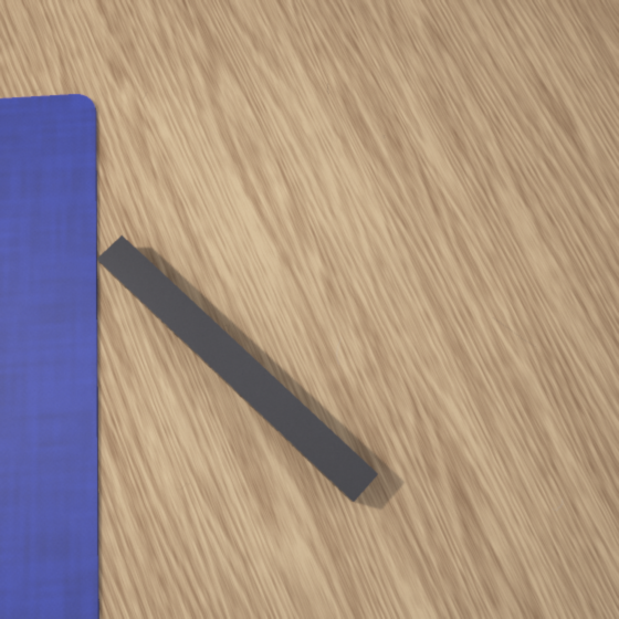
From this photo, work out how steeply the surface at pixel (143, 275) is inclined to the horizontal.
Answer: 0 deg
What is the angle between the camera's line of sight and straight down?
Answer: 14 deg
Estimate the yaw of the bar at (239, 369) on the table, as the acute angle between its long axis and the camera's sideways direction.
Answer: 43 deg
